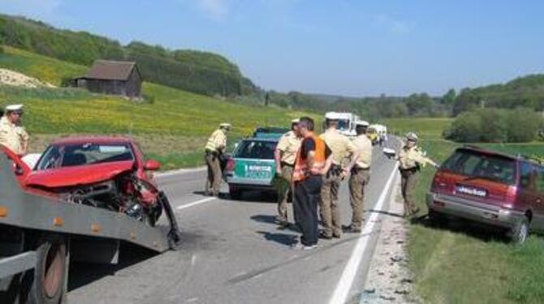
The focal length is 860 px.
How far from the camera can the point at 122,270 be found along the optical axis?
10023 millimetres

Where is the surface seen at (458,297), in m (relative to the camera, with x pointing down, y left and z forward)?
(1.53, -1.97, 9.10)

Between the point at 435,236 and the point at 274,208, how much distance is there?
4.66 meters

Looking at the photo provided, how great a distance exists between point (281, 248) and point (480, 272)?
2856mm

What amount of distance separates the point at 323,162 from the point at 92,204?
172 inches

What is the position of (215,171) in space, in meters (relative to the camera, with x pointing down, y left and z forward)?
(0.47, 1.32, 20.20)

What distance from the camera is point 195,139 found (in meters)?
53.8

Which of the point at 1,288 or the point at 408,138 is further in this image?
the point at 408,138

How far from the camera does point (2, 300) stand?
22.7 feet

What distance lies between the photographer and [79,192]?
868 cm

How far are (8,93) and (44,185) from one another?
59.8m

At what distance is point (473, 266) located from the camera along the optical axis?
38.0ft

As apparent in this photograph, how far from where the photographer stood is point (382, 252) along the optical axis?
12414 millimetres

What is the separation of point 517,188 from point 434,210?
5.42 feet

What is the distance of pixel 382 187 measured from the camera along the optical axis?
2642cm

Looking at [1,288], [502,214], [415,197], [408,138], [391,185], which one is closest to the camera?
[1,288]

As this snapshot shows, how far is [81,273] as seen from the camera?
31.8 feet

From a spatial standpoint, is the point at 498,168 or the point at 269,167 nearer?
the point at 498,168

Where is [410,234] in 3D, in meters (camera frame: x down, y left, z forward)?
(1.39, -2.33, 14.48)

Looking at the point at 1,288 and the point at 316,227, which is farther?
the point at 316,227

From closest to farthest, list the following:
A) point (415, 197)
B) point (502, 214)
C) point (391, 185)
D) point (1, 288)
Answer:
point (1, 288), point (502, 214), point (415, 197), point (391, 185)

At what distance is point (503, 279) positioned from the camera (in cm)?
1063

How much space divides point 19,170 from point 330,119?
6.74 m
